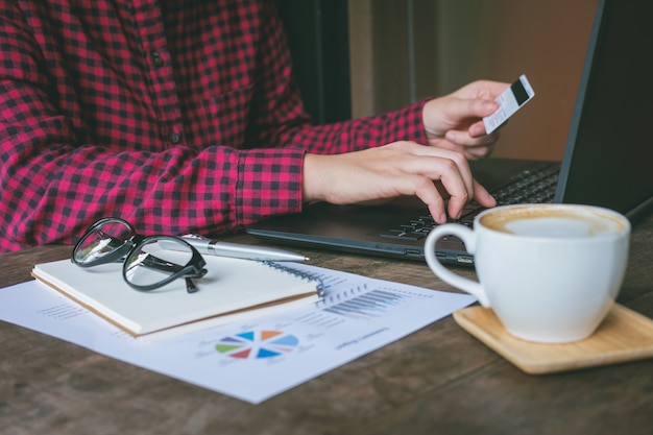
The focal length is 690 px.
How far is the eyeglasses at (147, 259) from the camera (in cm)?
71.5
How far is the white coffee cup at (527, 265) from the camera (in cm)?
47.2
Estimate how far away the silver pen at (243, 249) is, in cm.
72.2
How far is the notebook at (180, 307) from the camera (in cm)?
61.3
